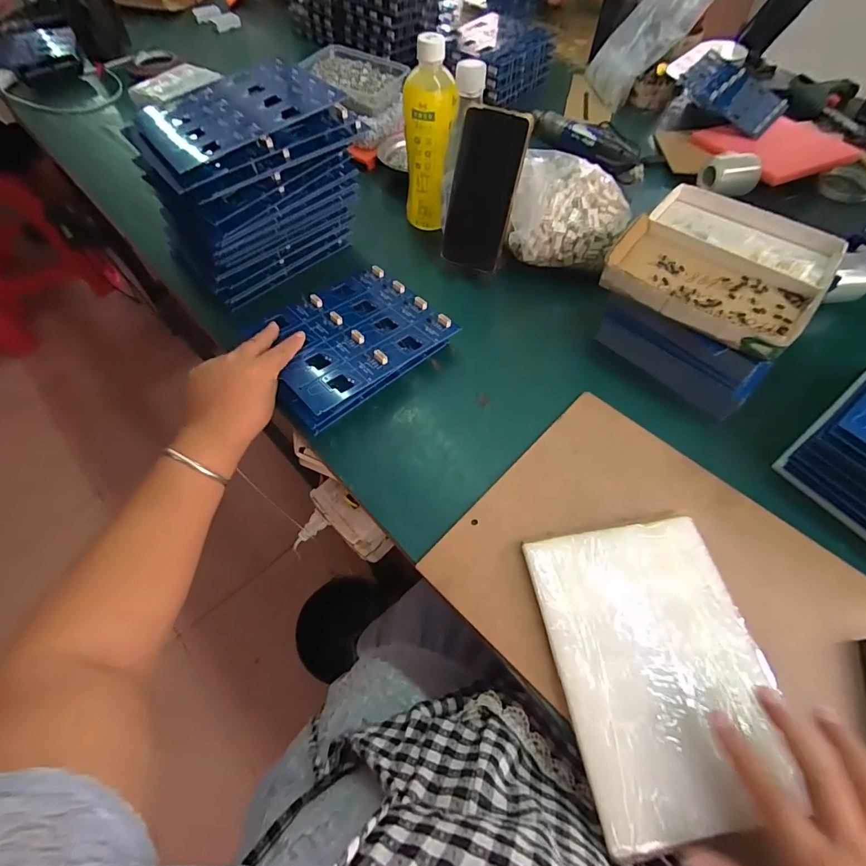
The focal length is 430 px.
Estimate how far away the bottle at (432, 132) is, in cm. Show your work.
Edge pixels: (430, 32), (430, 231)
Actual size across the view ≈ 25.0 cm
Apparent size = 231 - 32 = 199 px
Depth = focal length · actual size / apparent size = 430 · 25.0 / 199 = 54.0 cm
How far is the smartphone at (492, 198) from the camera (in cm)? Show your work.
Edge pixels: (501, 108), (467, 269)
Actual size across the view ≈ 20.1 cm
Apparent size = √((501 - 467)² + (269 - 108)²) = 165 px
Depth = focal length · actual size / apparent size = 430 · 20.1 / 165 = 52.4 cm
